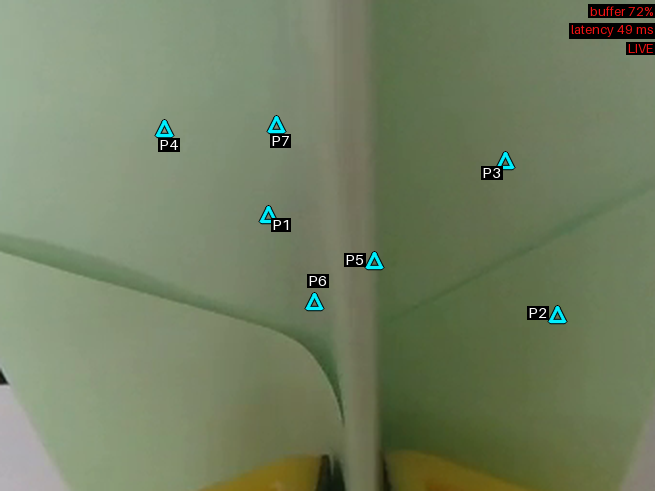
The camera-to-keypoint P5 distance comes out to 9.3 cm.
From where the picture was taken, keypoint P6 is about 9.5 cm away.
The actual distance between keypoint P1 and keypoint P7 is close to 1.1 cm.
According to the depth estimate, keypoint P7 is 9.3 cm from the camera.
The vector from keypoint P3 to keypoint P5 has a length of 2.0 cm.
